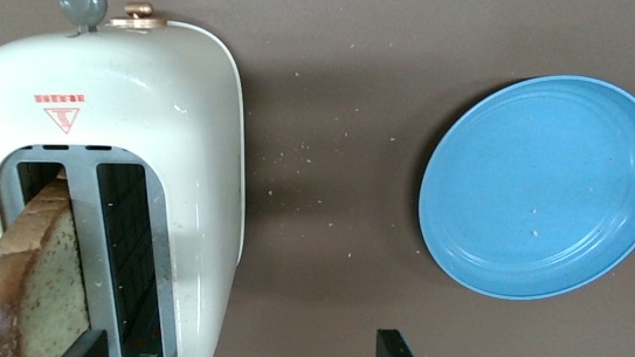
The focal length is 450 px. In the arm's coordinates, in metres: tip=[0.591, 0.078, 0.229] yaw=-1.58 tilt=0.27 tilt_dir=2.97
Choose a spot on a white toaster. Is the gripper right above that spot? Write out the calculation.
White toaster: at (187, 152)
Going straight down, the gripper lands at: (272, 142)
Error right in the image ≈ -0.034 m
Error up in the image ≈ 0.044 m, after correcting for the viewing angle (in raw pixels, the point is below the landing spot)
Image right, in the arm's axes = (cos(yaw), sin(yaw)) = (cos(-1.58), sin(-1.58)) = (-0.009, -1.000)
Image up, in the arm's axes = (-sin(yaw), cos(yaw)) = (1.000, -0.009)
Move = error right × image right + error up × image up = -0.034 × (-0.009, -1.000) + 0.044 × (1.000, -0.009) = (0.044, 0.034) m
Goal = tip + move = (0.591, 0.078) + (0.044, 0.034) = (0.635, 0.112) m
Length of the move = √(0.044² + 0.034²) = 0.056 m
Lined up (within 0.02 m)? 0.056 ≥ 0.02, so no
